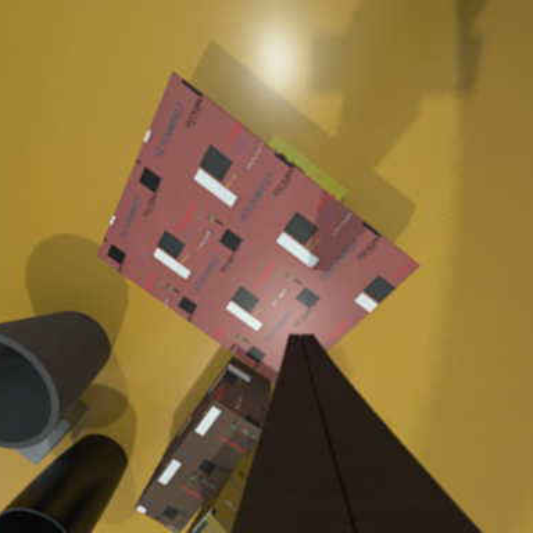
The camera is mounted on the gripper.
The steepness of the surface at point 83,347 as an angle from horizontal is 77°.
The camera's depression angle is 76°.
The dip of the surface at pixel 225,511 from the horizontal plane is 90°.
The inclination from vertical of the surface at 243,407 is 0°.
